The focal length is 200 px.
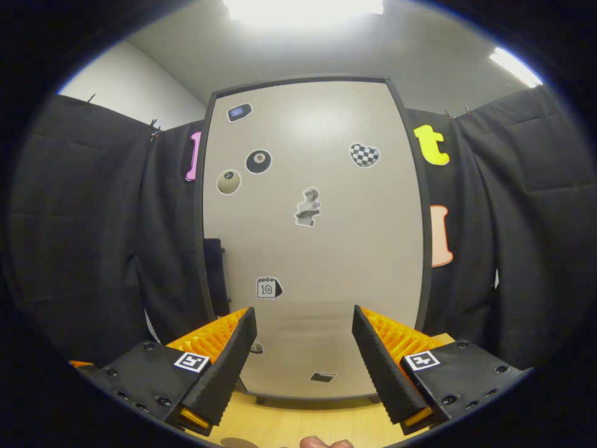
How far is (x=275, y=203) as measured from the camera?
30.0 centimetres

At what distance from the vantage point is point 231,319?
118 mm

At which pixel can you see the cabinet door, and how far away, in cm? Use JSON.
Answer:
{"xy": [314, 249], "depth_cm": 29.2}

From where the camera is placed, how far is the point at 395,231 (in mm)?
278

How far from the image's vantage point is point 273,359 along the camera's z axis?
0.298 m

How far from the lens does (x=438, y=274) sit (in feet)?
2.557

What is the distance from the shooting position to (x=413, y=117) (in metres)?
0.818

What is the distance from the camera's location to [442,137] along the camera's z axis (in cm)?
78.5

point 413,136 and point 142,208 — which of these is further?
point 142,208

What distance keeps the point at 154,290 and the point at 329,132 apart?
109.0cm

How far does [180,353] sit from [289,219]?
25.1 cm

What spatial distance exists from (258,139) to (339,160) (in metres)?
0.144

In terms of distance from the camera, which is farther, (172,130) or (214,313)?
(172,130)

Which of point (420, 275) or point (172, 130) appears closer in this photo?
point (420, 275)

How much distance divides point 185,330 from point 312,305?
0.960m

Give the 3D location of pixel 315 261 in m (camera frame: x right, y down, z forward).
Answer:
(0.026, 0.063, 0.291)

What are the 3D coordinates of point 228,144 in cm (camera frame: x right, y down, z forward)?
(-12.5, -16.2, 31.3)

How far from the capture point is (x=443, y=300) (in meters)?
0.720
